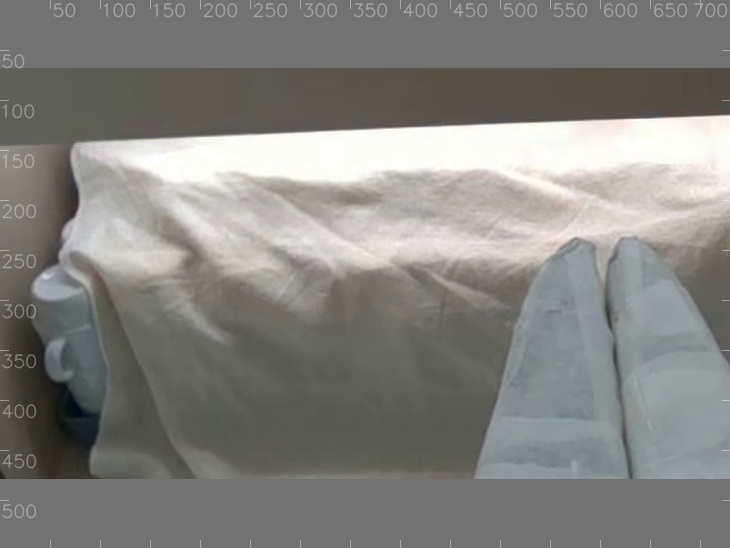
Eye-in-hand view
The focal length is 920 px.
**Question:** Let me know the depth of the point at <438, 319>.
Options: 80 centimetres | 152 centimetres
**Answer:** 80 centimetres

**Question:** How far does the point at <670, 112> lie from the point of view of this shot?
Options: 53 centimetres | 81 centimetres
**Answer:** 53 centimetres

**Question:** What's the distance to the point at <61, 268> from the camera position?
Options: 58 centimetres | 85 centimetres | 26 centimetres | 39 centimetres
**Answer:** 85 centimetres

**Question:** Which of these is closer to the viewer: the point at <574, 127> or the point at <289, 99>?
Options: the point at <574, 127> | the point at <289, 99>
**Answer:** the point at <289, 99>

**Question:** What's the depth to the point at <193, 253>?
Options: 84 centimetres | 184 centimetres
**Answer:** 84 centimetres

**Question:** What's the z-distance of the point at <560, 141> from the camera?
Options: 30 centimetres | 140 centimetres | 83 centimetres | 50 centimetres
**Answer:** 83 centimetres

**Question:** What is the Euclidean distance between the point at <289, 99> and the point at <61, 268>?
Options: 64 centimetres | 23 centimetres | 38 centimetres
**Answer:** 38 centimetres

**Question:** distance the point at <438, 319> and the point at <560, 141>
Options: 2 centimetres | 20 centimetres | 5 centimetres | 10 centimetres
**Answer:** 20 centimetres

